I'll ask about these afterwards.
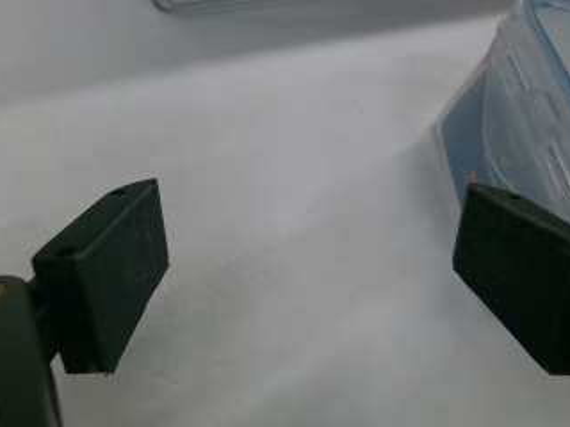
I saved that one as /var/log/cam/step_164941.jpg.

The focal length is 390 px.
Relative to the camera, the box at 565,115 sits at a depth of 12.7 centimeters.
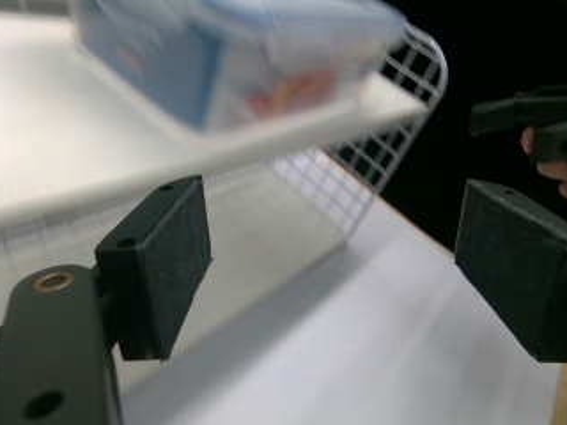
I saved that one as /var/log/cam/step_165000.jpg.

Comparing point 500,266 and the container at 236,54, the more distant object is the container at 236,54.
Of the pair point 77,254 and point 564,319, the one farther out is point 77,254.
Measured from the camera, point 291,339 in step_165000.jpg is 36.8 centimeters away.
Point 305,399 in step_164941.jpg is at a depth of 12.3 centimeters.
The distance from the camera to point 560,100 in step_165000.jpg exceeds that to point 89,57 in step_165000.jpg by 5.6 centimeters.
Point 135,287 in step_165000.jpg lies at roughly 7.4 centimeters from the camera.
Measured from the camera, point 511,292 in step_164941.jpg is 8.8 centimeters away.
